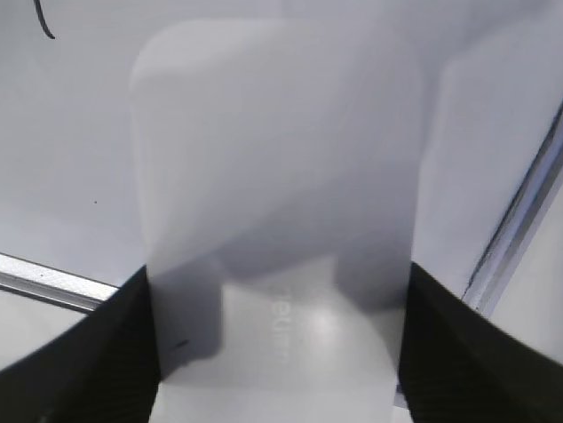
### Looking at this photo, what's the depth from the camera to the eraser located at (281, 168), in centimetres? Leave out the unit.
9.8

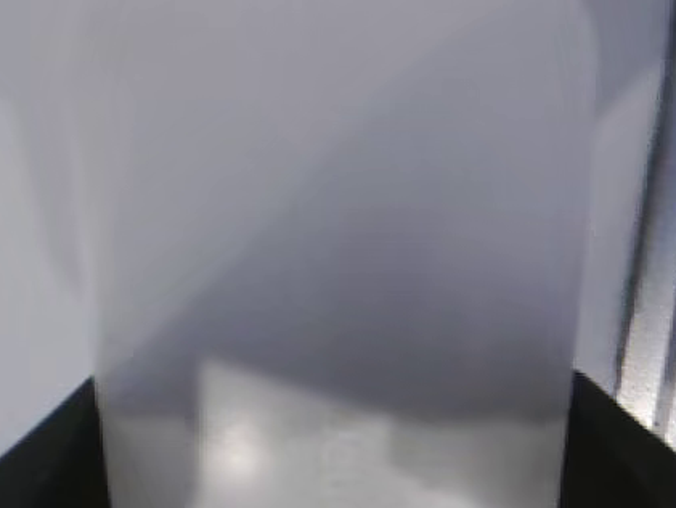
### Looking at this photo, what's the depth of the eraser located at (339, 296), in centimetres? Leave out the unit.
10.2

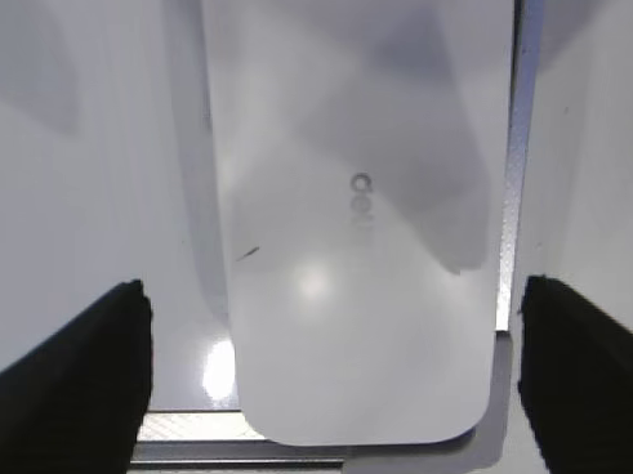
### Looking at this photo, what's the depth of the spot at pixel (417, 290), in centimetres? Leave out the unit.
15.1

